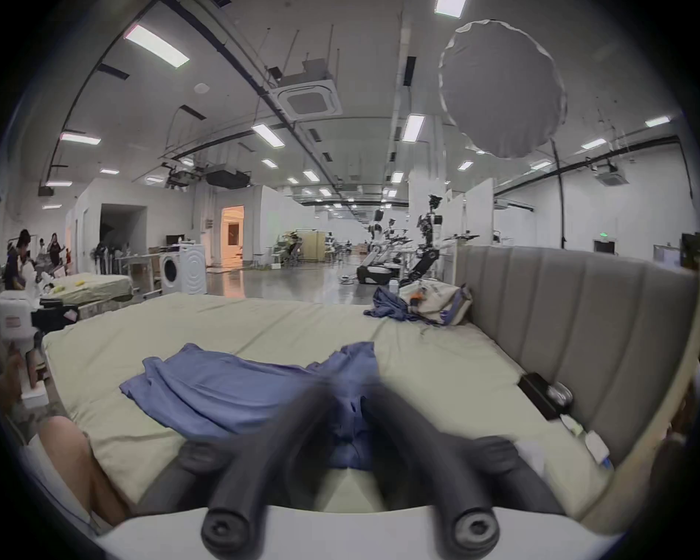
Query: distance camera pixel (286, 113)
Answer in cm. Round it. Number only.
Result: 296
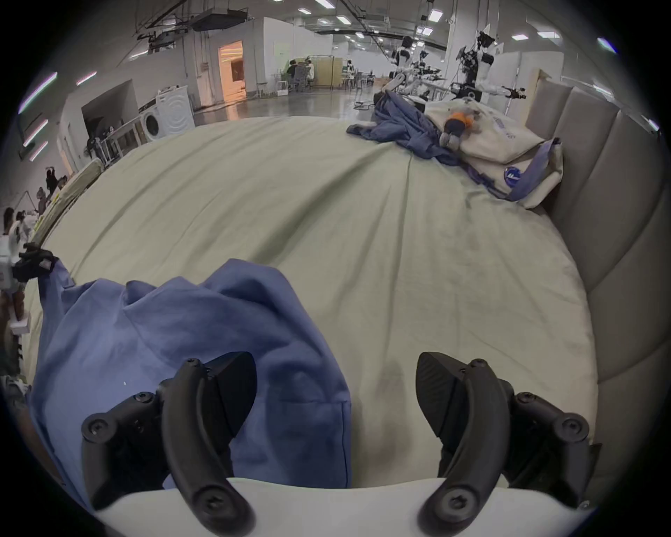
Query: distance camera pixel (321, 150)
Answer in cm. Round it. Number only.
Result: 32
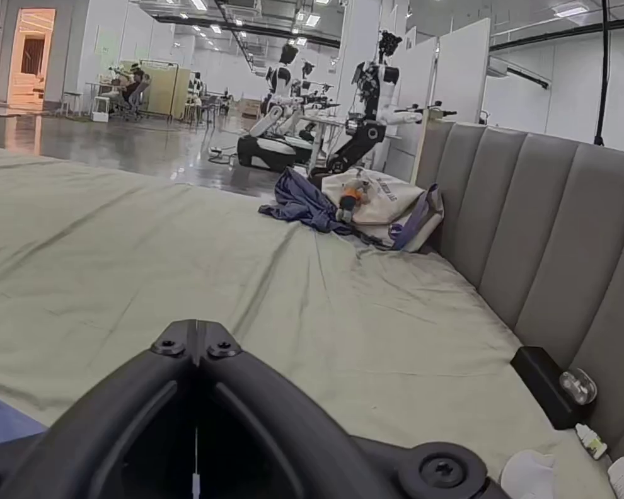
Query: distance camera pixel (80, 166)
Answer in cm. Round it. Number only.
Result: 97
